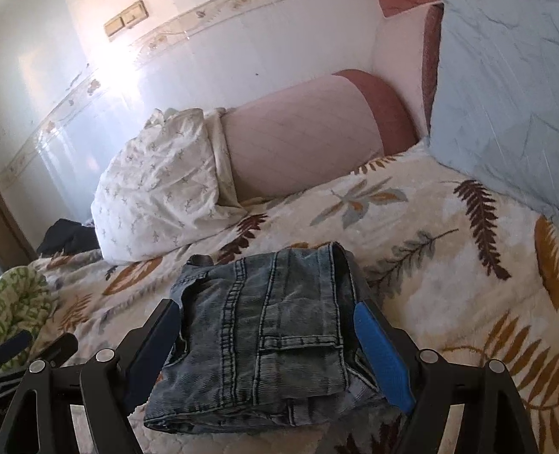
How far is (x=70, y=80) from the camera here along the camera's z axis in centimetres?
64.3

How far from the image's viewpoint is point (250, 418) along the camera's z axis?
0.564ft

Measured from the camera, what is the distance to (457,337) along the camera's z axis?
177 millimetres

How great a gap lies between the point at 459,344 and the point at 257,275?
21.1 centimetres

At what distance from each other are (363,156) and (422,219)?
0.859 feet

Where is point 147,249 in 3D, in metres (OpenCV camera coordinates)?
(-0.284, 0.049, 0.517)

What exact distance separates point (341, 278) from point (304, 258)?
44 millimetres

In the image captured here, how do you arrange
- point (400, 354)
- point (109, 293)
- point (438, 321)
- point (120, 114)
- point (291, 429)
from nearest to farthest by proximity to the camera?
point (400, 354) < point (291, 429) < point (438, 321) < point (109, 293) < point (120, 114)

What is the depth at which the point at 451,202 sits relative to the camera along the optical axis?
336 millimetres

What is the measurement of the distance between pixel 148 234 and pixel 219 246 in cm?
17.2

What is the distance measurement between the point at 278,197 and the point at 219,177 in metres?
0.136

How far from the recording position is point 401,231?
1.084 feet

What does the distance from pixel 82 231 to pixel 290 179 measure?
0.620 meters

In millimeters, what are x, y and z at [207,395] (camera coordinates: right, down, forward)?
(-52, 125, 161)

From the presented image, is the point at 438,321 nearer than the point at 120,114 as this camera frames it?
Yes

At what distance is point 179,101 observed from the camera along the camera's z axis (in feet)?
2.456

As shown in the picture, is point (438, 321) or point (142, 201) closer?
point (438, 321)

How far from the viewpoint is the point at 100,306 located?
0.429 meters

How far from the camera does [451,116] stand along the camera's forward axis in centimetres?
37.7

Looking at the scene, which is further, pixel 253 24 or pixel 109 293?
pixel 253 24

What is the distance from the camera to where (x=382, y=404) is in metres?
0.162

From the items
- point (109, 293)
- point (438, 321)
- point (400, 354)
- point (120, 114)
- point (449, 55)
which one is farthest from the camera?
point (120, 114)

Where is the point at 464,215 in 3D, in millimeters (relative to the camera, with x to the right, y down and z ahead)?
(261, -17, 304)
